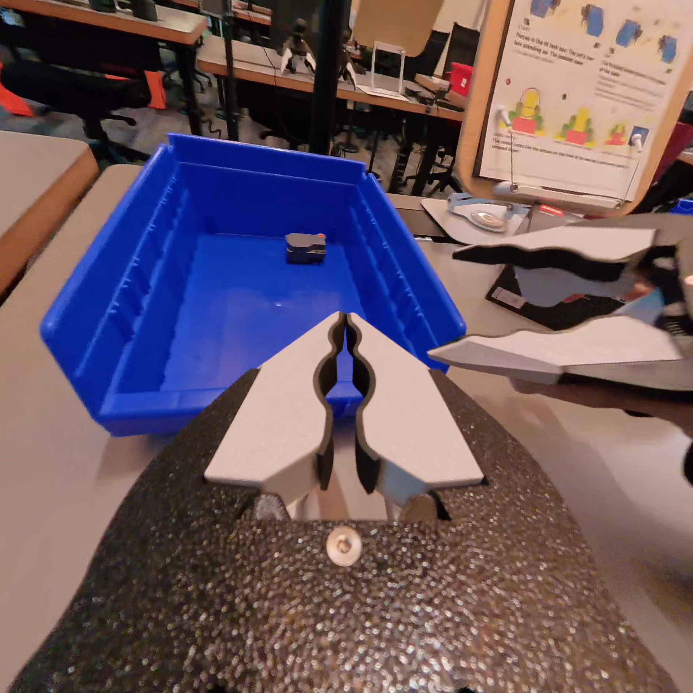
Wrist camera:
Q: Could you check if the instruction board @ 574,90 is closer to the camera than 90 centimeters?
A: yes
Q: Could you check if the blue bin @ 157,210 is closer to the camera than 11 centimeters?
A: no
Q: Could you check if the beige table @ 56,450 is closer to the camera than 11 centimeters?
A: no
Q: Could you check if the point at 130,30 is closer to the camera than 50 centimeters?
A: no
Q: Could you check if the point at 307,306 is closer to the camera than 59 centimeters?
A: yes
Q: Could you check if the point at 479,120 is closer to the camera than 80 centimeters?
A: yes
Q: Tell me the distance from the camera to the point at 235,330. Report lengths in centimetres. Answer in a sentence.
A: The distance between the lens and the point at 235,330 is 27.2 centimeters.
